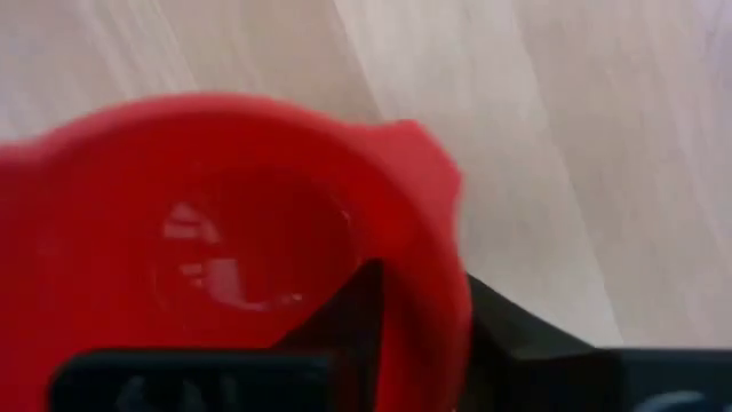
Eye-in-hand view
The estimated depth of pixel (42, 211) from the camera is 91 mm.
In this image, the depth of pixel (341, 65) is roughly 106 mm.
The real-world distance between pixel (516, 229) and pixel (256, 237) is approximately 80 mm.
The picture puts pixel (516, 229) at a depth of 115 mm.
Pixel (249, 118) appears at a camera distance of 100 mm.
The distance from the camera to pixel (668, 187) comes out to 113 mm.
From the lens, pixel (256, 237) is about 112 mm away.
